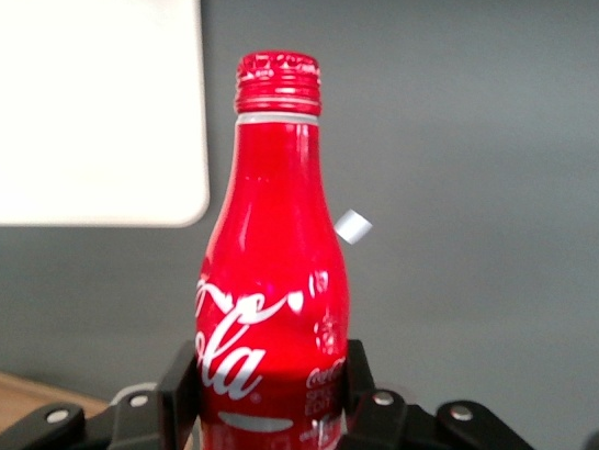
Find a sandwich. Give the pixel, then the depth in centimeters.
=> There isn't a sandwich in this view.
From where this photo was taken, how far away is the bottle?
=> Roughly 12.2 cm from the viewpoint.
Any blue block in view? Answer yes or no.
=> No.
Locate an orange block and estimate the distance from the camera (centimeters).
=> I don't see the orange block anywhere in the frame.
